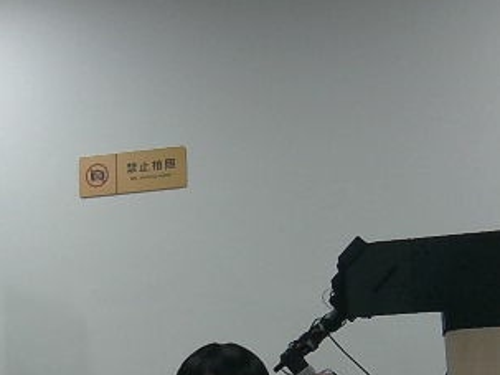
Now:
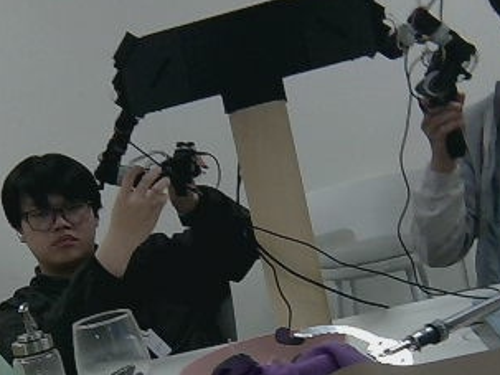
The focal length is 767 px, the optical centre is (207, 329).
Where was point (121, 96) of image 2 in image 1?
[338, 296]
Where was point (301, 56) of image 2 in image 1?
out of view
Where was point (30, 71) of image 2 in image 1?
[207, 273]
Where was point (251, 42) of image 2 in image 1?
[485, 266]
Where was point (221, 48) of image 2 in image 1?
[453, 268]
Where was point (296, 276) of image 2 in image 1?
out of view
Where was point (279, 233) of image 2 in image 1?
out of view
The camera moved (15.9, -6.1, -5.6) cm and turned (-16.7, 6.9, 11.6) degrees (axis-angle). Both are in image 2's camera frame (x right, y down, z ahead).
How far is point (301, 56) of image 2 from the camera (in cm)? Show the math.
In image 1: out of view, so can't triangulate
Estimated depth ~ 120.0 cm
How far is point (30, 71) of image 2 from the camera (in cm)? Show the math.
In image 1: (207, 273)
Lens distortion: small
Without the rotation = (207, 273) rotated by (16.7, -6.9, -11.6) degrees = (75, 47)
Parallax in x = 75 - 30 = 45 px
Pixels from centre = 75 - 207 = -132 px
Depth = (focal length * move right - pixels from centre * move ahead) / parallax = (767 * 15.9 - (-132) * (-5.6)) / 45 = (12195.3 - 739.2) / 45 = 11456.1 / 45 = 254.6 cm
